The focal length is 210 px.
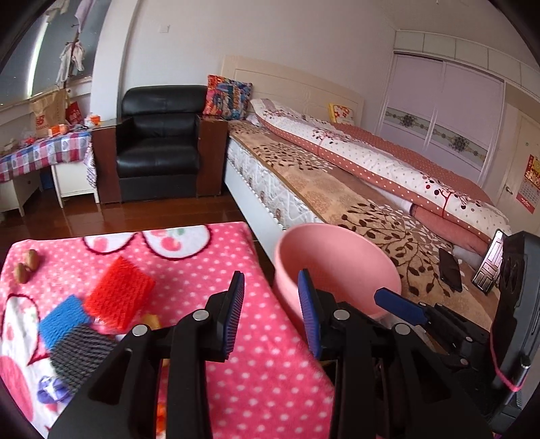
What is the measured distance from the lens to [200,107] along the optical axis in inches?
56.38

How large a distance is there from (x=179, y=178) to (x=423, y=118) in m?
2.868

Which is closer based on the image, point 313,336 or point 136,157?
point 313,336

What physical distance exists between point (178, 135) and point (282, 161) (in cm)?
106.8

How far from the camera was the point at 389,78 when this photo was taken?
2124 millimetres

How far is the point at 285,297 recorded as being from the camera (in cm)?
28.3

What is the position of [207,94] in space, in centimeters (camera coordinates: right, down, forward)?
(-51.1, -102.8, 139.1)

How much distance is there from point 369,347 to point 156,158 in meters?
1.355

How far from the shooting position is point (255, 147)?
0.949 meters

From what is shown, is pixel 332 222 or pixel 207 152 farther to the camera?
pixel 207 152

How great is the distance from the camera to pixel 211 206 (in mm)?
1338

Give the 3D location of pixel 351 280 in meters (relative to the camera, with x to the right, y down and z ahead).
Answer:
(0.175, 0.125, 0.414)

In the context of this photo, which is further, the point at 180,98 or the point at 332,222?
the point at 180,98

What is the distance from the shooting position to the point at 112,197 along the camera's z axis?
1097 mm

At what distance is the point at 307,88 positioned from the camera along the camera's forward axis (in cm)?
179.1

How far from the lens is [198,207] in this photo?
4.267ft

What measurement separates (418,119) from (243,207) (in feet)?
8.501

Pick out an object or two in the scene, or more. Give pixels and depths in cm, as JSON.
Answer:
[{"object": "bed", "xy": [354, 189], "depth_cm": 64.6}, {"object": "pink polka-dot blanket", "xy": [257, 355], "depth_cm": 20.0}]
